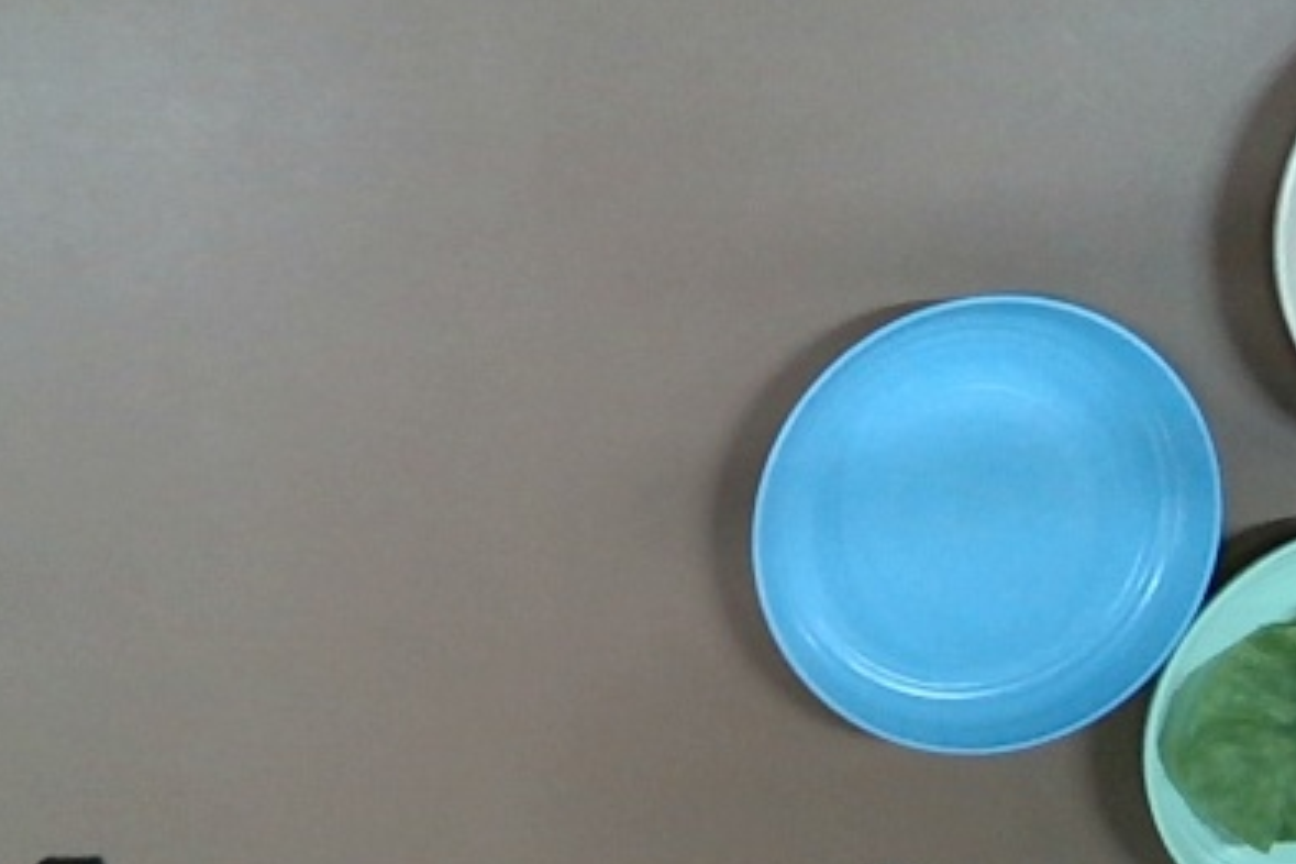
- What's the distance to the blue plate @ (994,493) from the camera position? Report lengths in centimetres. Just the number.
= 54.5
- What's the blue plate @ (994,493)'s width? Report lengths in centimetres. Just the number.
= 19.2
